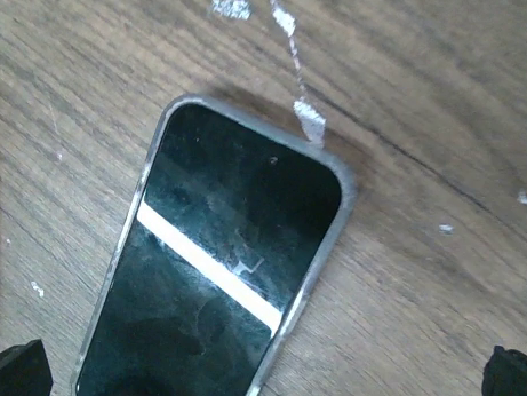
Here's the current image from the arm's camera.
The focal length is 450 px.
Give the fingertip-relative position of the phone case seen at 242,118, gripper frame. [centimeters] left by 1.1 cm, up by 3.7 cm and forward by 8.1 cm
